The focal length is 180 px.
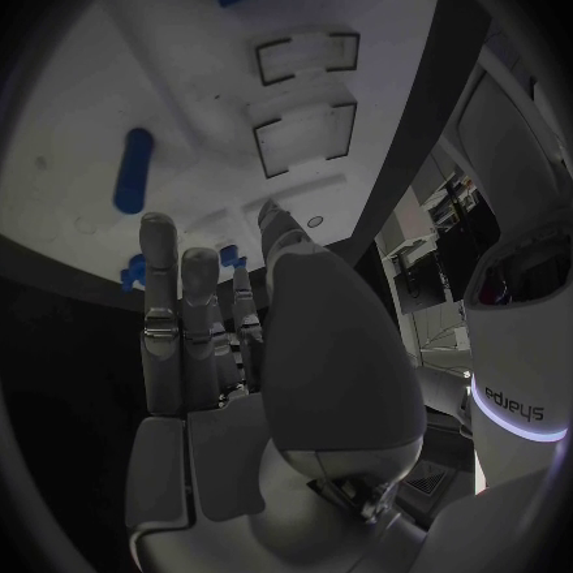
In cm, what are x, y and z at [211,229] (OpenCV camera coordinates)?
(-8.3, -5.1, 18.1)

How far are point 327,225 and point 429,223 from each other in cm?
165.4

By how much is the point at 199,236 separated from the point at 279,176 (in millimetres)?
105

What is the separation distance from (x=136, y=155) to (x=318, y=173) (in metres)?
0.150

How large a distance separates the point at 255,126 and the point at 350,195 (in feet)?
0.510

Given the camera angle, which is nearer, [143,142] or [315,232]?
[143,142]

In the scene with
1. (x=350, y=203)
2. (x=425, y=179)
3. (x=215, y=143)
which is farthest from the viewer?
(x=425, y=179)

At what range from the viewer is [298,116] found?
0.088 meters

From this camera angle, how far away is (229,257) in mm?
212

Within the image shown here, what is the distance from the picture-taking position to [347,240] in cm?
33.7

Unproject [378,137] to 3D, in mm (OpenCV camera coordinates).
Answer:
(88, -112, 131)

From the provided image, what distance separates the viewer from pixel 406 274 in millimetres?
1332

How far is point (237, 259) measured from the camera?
0.221 m

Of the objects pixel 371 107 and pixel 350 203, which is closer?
pixel 371 107

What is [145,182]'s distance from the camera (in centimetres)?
6.2

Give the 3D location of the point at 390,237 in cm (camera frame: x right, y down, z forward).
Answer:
(85.8, -32.2, 129.4)

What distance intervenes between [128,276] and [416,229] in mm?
1754

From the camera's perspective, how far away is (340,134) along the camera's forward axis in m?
0.102

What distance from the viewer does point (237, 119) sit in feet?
0.302

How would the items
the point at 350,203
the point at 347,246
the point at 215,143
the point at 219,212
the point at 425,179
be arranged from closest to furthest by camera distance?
the point at 215,143, the point at 219,212, the point at 350,203, the point at 347,246, the point at 425,179

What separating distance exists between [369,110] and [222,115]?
11.1cm

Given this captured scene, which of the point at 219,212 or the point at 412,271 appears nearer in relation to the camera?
the point at 219,212

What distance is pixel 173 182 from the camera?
11.3cm
